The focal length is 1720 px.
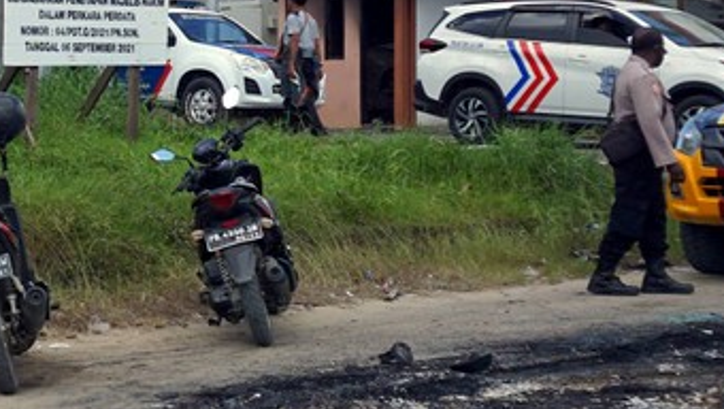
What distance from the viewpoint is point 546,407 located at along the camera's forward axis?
22.2 ft

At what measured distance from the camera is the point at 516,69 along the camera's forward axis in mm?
18395

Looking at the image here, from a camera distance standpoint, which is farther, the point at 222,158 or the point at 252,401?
the point at 222,158

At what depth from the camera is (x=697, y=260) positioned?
37.0 feet

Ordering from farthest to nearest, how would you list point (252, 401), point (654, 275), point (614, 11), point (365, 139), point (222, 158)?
point (614, 11) → point (365, 139) → point (654, 275) → point (222, 158) → point (252, 401)

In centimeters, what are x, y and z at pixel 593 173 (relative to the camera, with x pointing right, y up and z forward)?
(173, 23, 1284)

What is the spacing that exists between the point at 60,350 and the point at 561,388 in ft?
8.95

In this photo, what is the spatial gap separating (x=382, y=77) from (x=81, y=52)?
1337cm

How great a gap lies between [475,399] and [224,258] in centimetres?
189

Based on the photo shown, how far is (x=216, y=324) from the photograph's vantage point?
9076 mm

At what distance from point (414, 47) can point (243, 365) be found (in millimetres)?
16889

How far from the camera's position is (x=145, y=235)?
393 inches

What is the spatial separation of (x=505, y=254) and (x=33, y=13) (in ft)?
12.3

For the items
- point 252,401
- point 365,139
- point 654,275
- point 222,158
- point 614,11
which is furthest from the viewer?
point 614,11

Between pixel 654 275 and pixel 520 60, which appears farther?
pixel 520 60

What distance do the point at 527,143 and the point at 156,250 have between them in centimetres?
394

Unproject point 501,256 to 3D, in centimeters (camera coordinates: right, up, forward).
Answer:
(92, -34, 1133)

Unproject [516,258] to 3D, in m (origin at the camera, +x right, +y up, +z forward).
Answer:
(1.02, -0.36, 11.36)

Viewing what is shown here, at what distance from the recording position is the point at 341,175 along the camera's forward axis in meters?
11.9

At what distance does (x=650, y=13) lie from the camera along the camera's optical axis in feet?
58.1

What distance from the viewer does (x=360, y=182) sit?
11750 mm

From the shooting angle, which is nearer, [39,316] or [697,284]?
[39,316]

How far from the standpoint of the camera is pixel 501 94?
1857cm
